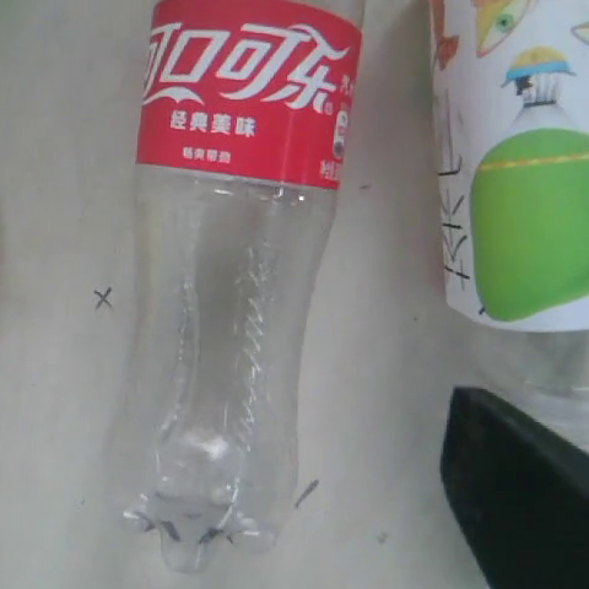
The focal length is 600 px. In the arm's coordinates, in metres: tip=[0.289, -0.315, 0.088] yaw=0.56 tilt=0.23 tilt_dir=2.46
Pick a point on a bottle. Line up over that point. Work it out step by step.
Bottle: pixel (249, 80)
Where the gripper would land: (244, 312)
Error right in the image: about 0.003 m
Error up in the image: about 0.073 m
Image right, in the arm's axes = (cos(yaw), sin(yaw)) = (cos(0.56), sin(0.56)) = (0.847, 0.531)
Image up, in the arm's axes = (-sin(yaw), cos(yaw)) = (-0.531, 0.847)
Move = error right * image right + error up * image up = 0.003 * (0.847, 0.531) + 0.073 * (-0.531, 0.847) = (-0.036, 0.063) m
New position = tip + move = (0.289, -0.315) + (-0.036, 0.063) = (0.253, -0.252) m
Length of the move = sqrt((-0.036)^2 + 0.063^2) = 0.073 m
Lined up to begin with (within 0.02 m)? 0.073 >= 0.02, so no
